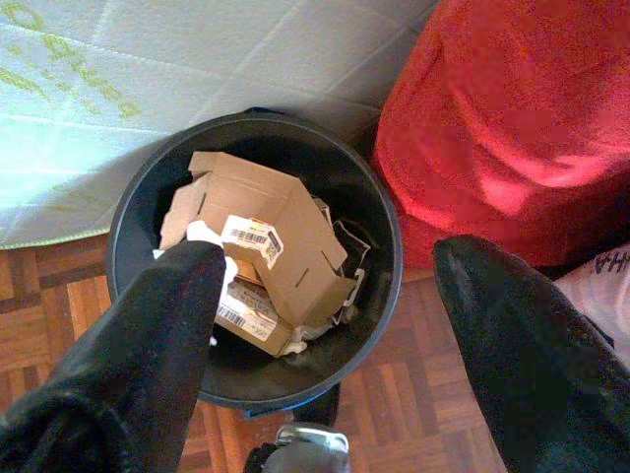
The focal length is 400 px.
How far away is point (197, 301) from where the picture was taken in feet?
0.27

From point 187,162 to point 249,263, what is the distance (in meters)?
0.16

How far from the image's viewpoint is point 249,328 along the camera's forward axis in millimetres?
485

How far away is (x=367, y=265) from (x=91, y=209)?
40.1cm

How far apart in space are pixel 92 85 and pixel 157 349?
293 millimetres

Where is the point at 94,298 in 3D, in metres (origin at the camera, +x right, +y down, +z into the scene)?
(-0.376, 0.110, 0.678)

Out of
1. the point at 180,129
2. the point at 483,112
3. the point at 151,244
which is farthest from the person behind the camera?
the point at 151,244

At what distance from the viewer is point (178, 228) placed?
472 millimetres

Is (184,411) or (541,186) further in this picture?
(541,186)

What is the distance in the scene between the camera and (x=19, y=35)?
228mm

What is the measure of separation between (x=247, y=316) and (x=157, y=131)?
240 millimetres

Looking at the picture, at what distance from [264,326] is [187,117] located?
25.9 cm

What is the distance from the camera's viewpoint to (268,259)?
51.3 centimetres

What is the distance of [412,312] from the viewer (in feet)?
2.10

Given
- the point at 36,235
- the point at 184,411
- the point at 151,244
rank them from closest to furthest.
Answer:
the point at 184,411, the point at 151,244, the point at 36,235

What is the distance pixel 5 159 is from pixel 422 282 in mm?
564

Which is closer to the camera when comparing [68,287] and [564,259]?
[564,259]

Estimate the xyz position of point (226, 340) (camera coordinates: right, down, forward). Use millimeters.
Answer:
(-106, 131, 485)

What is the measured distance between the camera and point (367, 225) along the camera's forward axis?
0.42m

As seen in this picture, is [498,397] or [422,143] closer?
[498,397]

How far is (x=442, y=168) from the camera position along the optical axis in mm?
285

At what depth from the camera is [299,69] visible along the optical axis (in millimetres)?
346

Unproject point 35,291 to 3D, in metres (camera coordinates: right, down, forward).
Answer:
(-0.484, 0.100, 0.686)
